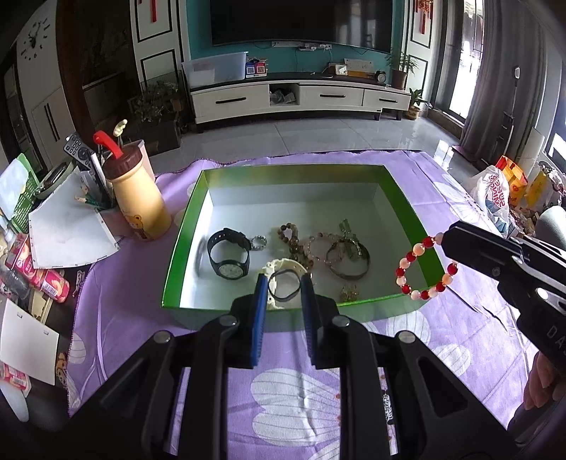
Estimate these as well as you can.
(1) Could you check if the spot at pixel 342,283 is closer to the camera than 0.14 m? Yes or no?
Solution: no
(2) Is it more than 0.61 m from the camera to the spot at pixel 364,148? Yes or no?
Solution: yes
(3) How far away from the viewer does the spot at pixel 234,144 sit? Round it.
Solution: about 1.4 m
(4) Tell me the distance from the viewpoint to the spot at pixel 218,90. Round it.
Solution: about 1.4 m
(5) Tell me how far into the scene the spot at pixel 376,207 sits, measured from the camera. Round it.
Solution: about 0.3 m
